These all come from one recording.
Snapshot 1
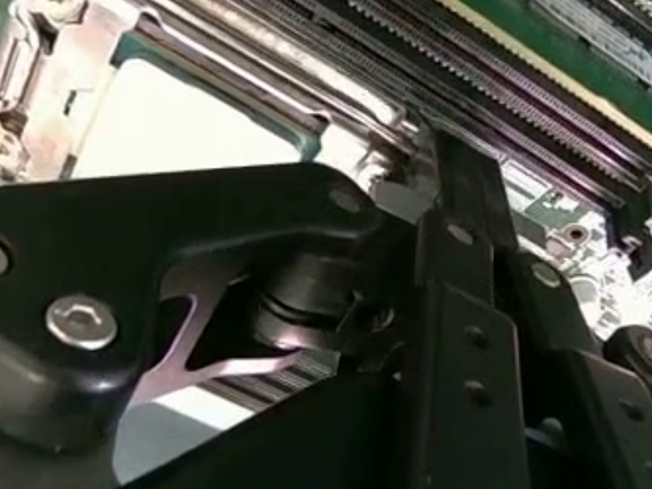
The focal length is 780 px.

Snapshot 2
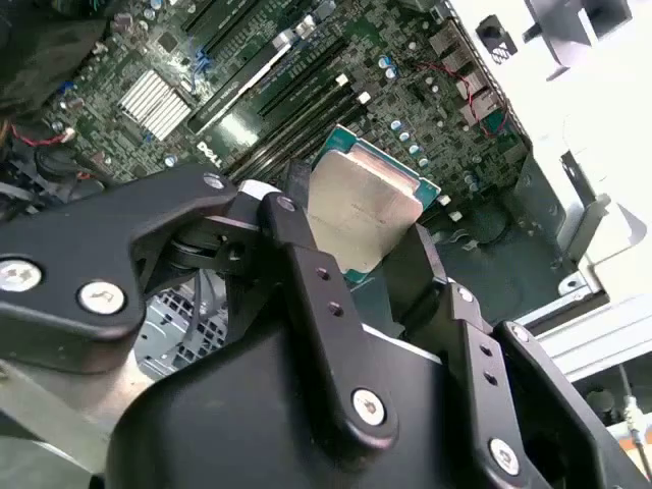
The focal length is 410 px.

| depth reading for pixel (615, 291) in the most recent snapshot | 0.230m |
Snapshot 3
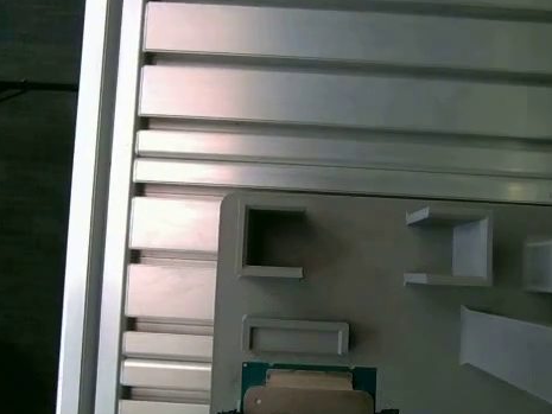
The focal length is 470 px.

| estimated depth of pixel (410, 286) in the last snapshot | 0.266m |
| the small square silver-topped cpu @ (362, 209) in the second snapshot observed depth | 0.146m |
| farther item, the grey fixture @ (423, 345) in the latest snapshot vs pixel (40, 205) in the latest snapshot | pixel (40, 205) in the latest snapshot |
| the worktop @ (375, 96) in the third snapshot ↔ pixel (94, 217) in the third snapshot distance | 0.182m |
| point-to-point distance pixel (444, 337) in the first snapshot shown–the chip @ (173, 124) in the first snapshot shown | 0.089m |
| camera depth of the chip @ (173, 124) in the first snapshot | 0.156m |
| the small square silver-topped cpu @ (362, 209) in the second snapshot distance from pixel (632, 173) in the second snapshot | 0.357m |
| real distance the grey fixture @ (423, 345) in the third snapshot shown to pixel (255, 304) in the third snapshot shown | 0.098m |
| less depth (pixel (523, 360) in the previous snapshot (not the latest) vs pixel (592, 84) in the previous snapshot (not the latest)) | pixel (523, 360) in the previous snapshot (not the latest) |
